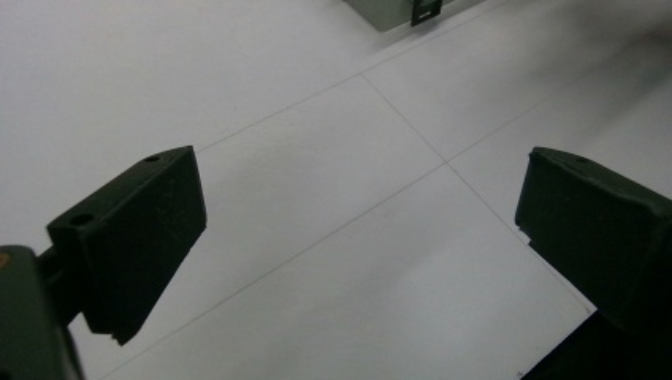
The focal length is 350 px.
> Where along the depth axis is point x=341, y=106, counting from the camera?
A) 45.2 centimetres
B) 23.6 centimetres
B
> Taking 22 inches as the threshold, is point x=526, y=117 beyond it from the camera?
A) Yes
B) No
B
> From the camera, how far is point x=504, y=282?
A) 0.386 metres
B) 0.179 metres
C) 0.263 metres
B
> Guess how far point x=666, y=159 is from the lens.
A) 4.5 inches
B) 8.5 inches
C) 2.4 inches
B
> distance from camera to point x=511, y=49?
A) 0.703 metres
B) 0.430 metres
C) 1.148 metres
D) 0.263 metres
D
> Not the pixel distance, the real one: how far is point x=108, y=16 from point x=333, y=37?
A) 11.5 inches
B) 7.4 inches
B
